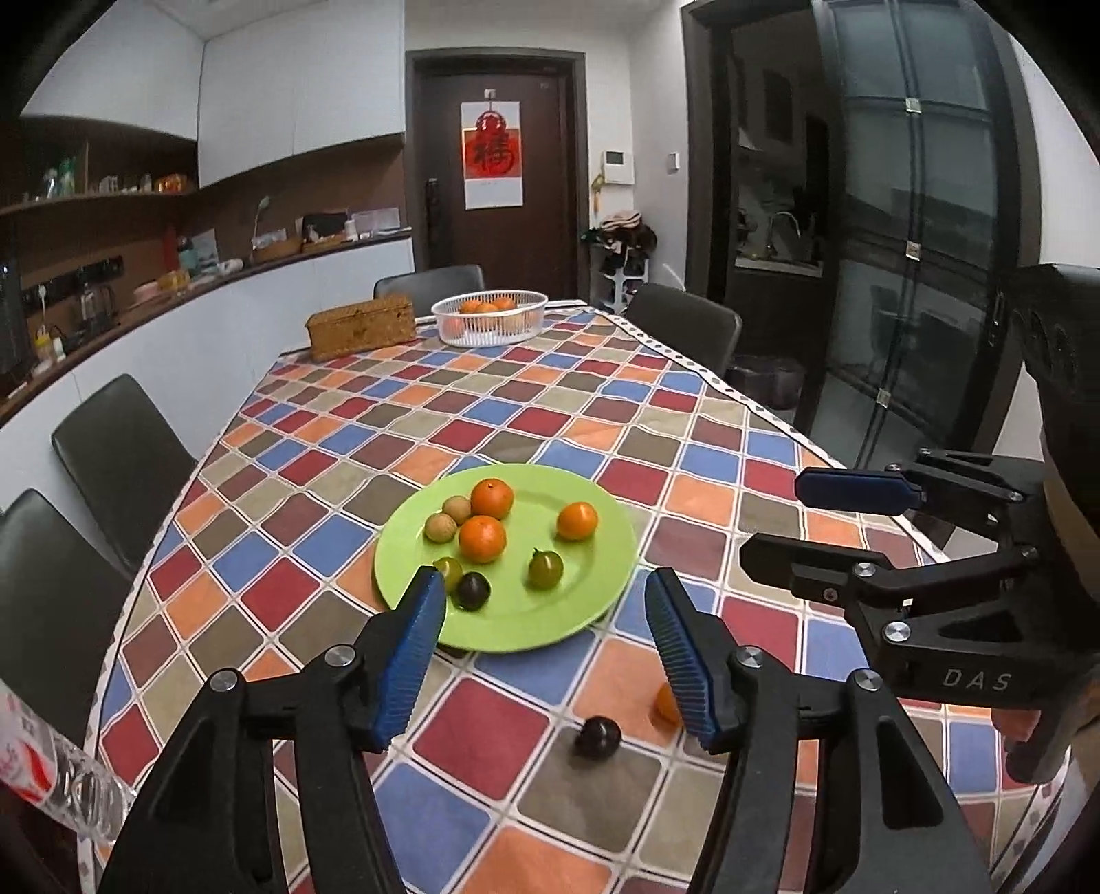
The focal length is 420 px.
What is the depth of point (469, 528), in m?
0.343
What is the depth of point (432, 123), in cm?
170.4
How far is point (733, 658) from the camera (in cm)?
7.5
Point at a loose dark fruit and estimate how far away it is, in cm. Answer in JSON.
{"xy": [597, 736], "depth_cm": 20.9}
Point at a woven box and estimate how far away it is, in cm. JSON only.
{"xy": [361, 326], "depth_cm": 86.7}
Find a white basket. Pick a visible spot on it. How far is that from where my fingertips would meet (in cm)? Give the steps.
Where the fingertips would meet: at (544, 578), depth: about 13.1 cm
White basket: at (489, 329), depth: about 87.0 cm
Forward = object depth - fingertip depth = 87.0 - 13.1 = 73.9 cm
Right of the fingertips: about -11.9 cm
Down from the fingertips: about -33.0 cm
Straight-line distance = sqrt(forward^2 + right^2 + down^2) = sqrt(73.9^2 + (-11.9)^2 + (-33.0)^2) = 81.8 cm
